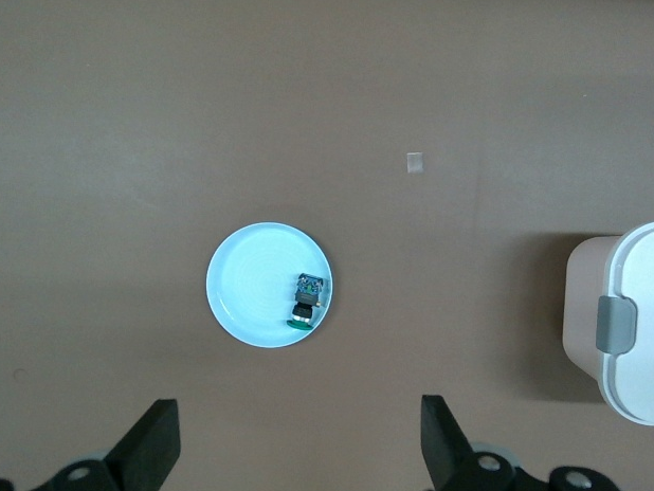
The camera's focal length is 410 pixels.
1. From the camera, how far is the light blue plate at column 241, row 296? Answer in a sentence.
The scene depth at the light blue plate at column 241, row 296 is 61.3 cm.
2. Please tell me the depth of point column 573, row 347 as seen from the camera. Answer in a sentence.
Seen from the camera, point column 573, row 347 lies at a depth of 56.2 cm.
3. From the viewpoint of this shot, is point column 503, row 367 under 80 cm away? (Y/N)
Y
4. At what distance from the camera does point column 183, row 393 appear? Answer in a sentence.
In camera coordinates, point column 183, row 393 has a depth of 62.5 cm.
